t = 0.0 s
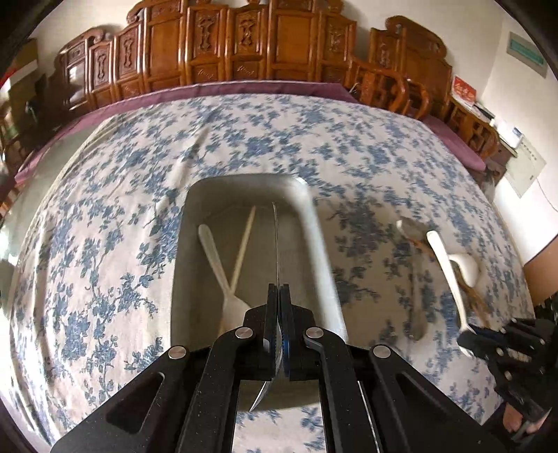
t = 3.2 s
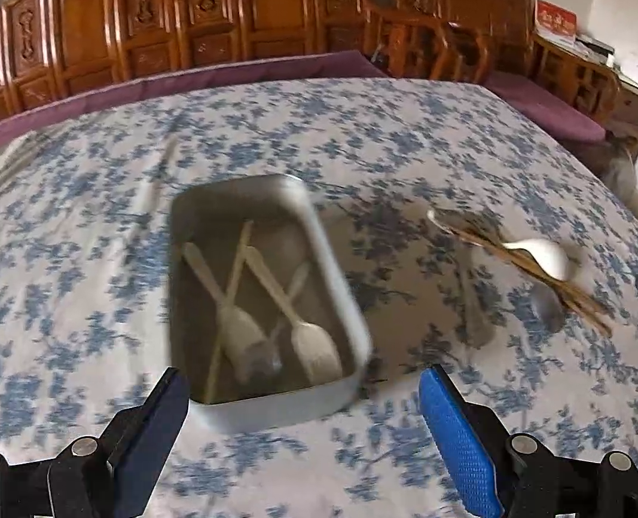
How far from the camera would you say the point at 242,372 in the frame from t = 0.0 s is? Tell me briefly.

The camera is 6.4 centimetres from the point at 242,372 in the frame from t = 0.0 s.

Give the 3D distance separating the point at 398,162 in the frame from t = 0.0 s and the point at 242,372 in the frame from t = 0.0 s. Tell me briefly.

Somewhere around 43.3 centimetres.

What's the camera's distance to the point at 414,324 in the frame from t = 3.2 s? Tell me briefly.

That's 28.8 centimetres.

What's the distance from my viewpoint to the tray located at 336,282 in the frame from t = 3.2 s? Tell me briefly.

26.6 centimetres, roughly.

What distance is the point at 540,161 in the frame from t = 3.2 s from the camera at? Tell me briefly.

Close to 51.3 centimetres.

